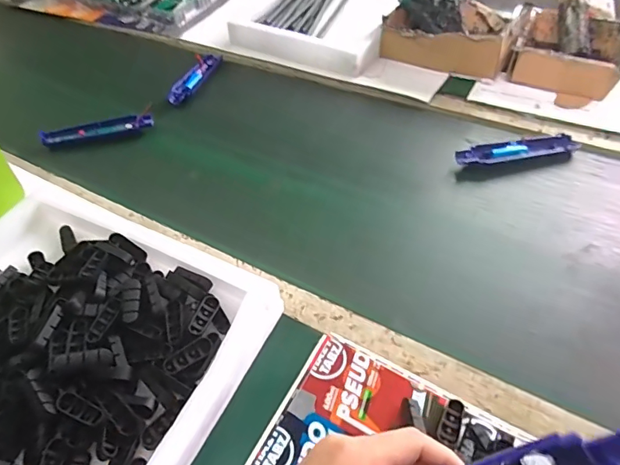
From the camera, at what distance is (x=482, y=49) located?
772 mm

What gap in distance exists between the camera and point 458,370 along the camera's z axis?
1.488ft

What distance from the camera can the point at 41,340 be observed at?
400 mm

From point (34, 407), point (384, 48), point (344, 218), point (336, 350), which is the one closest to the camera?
point (34, 407)

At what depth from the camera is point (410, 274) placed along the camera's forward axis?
59.3cm

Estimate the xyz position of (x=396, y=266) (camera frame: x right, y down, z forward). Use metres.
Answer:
(0.110, 0.044, 0.603)

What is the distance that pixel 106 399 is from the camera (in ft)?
1.213

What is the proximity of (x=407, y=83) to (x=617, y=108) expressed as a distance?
31.4 centimetres

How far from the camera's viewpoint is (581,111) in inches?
29.07

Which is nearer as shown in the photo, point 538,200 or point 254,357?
point 254,357

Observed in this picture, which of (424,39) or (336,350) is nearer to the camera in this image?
(336,350)

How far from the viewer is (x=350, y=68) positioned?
814mm

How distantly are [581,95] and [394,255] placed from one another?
423 millimetres

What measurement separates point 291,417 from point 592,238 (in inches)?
16.72

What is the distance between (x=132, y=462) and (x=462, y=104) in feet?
2.244

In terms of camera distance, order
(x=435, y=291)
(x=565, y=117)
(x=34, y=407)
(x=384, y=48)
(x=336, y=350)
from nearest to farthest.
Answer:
(x=34, y=407)
(x=336, y=350)
(x=435, y=291)
(x=565, y=117)
(x=384, y=48)

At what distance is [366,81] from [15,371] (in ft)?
2.232

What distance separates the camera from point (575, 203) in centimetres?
62.5

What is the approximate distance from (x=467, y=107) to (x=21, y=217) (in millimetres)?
668

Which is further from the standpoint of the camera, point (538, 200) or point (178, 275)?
point (538, 200)

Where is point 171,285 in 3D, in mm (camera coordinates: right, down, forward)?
(-143, 55, 462)

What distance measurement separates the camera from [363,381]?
427 mm

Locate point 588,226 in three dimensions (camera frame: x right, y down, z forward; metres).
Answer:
(0.340, -0.007, 0.594)
